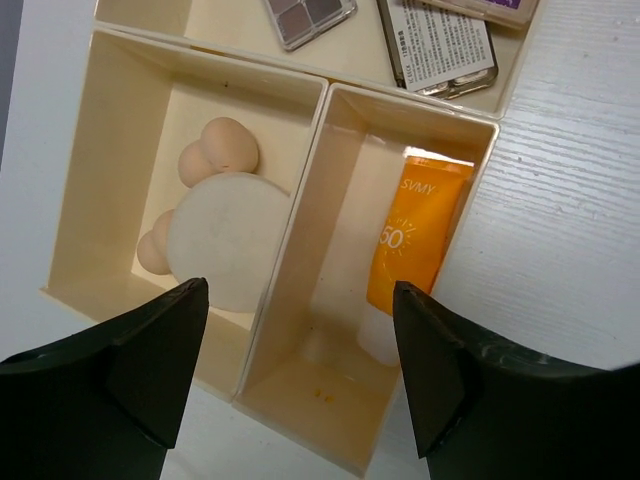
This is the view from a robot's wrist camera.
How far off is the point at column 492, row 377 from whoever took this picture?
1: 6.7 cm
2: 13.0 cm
1: 6.7 cm
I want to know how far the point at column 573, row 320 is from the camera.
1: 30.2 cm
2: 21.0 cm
2: 21.0 cm
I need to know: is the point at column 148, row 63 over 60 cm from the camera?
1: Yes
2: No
2: No
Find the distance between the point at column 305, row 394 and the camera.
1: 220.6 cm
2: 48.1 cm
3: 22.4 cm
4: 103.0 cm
3: 22.4 cm
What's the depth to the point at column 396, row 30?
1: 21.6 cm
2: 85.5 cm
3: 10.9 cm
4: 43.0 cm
1: 21.6 cm
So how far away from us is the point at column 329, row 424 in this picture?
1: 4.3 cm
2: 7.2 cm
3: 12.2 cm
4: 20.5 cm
4: 20.5 cm
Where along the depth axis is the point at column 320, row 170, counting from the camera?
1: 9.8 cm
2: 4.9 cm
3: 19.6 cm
3: 19.6 cm
